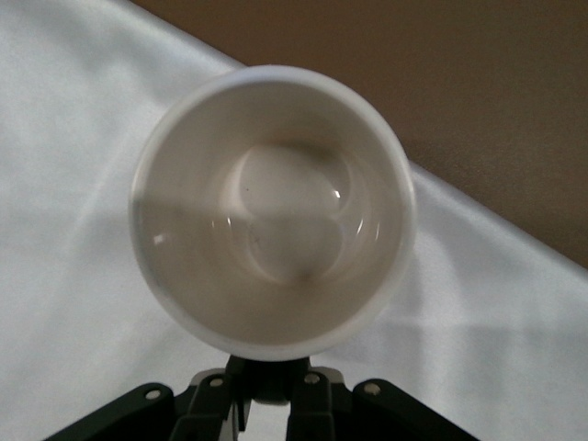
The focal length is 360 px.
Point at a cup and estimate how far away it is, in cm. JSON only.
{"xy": [272, 193], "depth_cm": 19.3}
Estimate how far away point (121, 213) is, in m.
0.209
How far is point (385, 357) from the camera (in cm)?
19.9
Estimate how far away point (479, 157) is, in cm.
19.5
